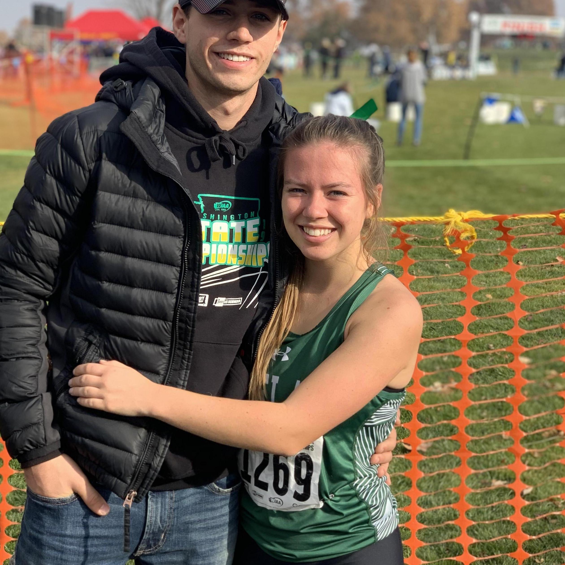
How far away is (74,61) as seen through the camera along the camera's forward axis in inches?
1160

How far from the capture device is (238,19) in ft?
6.68

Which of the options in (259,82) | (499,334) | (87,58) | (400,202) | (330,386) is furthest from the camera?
(87,58)

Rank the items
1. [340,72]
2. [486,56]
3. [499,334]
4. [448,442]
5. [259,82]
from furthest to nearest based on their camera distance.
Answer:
[486,56]
[340,72]
[448,442]
[499,334]
[259,82]

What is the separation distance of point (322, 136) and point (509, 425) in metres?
3.23

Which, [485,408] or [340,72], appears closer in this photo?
[485,408]

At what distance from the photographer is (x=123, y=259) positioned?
1.97 metres

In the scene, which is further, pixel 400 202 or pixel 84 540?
pixel 400 202

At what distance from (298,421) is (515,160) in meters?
13.8

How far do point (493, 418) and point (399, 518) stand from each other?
1720 millimetres

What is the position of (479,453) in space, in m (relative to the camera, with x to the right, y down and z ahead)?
(0.96, 0.83, 3.65)

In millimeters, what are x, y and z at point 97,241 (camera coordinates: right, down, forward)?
(-492, -108, 1956)

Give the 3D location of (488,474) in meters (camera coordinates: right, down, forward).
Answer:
(1.23, 1.14, 4.47)

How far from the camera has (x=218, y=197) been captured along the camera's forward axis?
2.08 m

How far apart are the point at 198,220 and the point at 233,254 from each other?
0.62ft

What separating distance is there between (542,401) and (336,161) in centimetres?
367

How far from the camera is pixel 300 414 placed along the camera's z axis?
75.2 inches

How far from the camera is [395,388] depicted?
2068 mm

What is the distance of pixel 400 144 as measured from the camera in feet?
58.8

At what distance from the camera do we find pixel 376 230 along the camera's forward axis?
7.34ft

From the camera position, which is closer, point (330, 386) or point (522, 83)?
point (330, 386)

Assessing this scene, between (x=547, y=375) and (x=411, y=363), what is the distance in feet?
11.9

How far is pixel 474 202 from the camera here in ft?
37.6
